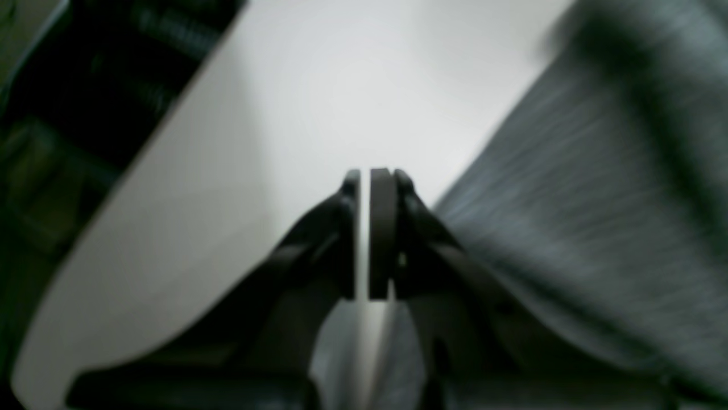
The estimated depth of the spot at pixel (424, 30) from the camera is 160 millimeters.
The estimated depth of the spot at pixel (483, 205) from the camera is 136 millimeters.
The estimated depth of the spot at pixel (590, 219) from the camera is 132 millimeters.
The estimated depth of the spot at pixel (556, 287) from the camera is 126 millimeters.
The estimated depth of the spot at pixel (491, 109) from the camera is 148 millimeters.
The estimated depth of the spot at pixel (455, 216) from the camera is 135 millimeters.
